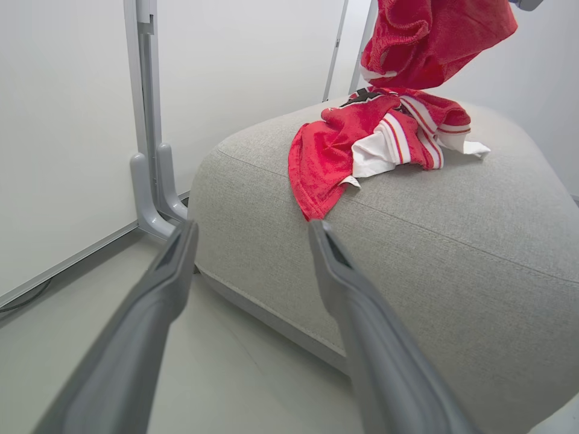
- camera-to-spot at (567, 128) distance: 44 inches
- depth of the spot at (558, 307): 12 inches
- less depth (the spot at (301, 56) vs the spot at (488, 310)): the spot at (488, 310)
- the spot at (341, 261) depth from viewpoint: 3 inches
